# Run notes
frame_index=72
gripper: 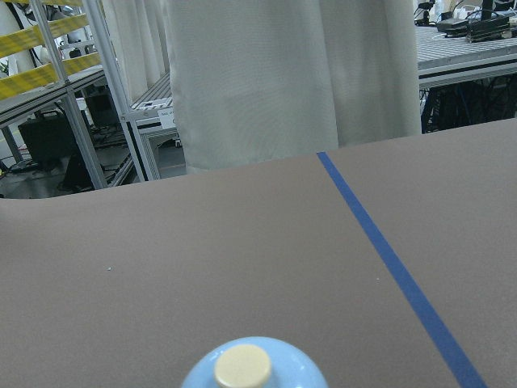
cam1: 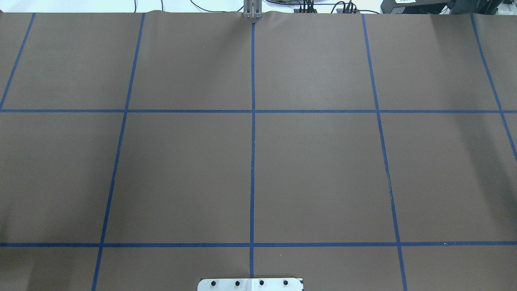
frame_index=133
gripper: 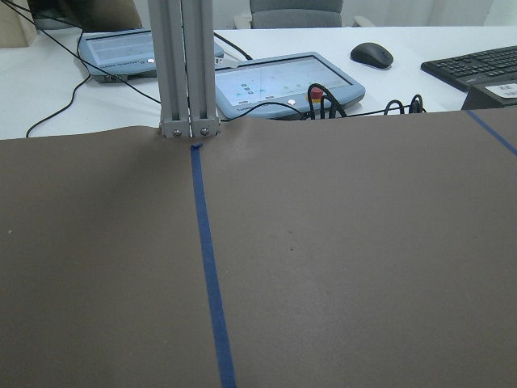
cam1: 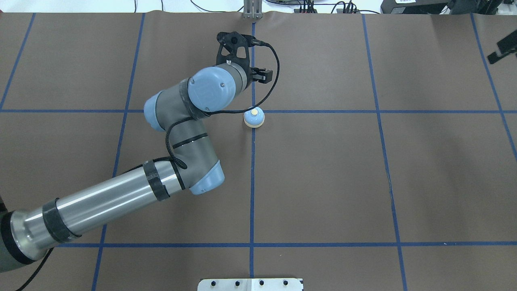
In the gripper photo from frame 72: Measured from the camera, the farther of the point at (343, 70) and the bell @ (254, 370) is the point at (343, 70).
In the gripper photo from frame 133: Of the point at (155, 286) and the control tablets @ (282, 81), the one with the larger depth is the control tablets @ (282, 81).
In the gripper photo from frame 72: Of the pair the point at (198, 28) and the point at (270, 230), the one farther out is the point at (198, 28).
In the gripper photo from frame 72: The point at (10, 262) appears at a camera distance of 32.9 cm.
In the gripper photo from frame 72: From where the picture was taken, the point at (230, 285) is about 25.0 cm away.
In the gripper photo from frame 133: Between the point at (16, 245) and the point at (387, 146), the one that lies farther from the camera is the point at (387, 146).
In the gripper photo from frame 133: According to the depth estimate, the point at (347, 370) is 26.0 cm from the camera.
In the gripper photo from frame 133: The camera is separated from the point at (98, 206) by 36.6 cm.
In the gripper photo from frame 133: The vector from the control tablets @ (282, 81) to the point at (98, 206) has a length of 49.5 cm.
